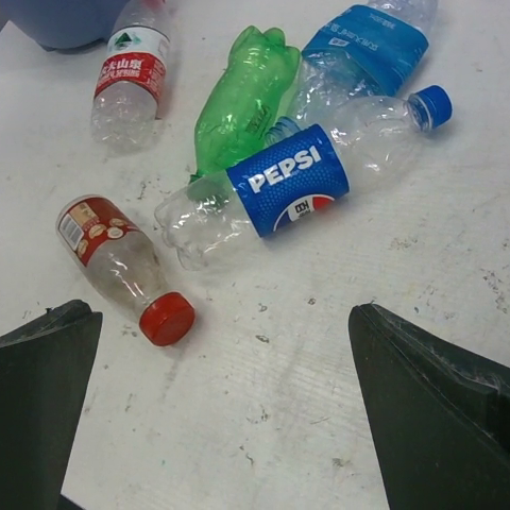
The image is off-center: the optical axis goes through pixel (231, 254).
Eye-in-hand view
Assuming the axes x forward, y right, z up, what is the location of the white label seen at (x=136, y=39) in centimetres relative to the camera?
[47.7, -9.9, 22.3]
